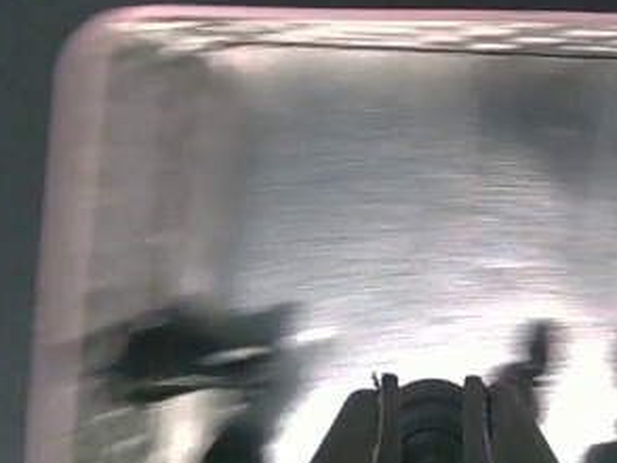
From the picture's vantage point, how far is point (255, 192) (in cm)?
19.2

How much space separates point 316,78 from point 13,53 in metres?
0.077

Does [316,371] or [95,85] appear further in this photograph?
[316,371]

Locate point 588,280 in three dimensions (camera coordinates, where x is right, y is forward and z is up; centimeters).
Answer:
(6.0, 17.4, -1.1)

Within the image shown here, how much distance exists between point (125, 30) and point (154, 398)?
8.4 cm

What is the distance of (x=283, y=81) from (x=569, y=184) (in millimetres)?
68

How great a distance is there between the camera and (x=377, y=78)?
182mm

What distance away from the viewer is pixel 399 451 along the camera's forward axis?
81 millimetres

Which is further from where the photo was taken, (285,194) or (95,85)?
(285,194)

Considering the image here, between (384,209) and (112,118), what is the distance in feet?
0.199

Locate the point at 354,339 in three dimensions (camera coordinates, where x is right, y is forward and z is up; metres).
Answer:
(0.011, 0.189, -0.024)

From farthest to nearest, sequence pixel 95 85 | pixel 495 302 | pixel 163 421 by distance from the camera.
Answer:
1. pixel 163 421
2. pixel 495 302
3. pixel 95 85

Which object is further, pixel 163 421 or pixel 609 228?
pixel 163 421

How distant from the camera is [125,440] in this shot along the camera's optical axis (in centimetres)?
18.8

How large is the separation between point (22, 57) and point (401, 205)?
100 mm

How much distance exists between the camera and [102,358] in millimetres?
174

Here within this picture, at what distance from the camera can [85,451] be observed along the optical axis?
0.171 m

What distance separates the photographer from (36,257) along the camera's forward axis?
210 mm

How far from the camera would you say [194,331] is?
19.9 cm

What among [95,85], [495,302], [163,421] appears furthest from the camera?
[163,421]

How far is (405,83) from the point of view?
7.12 inches

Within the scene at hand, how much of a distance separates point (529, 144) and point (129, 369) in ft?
0.321

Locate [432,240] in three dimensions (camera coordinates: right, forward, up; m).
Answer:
(0.028, 0.182, -0.002)
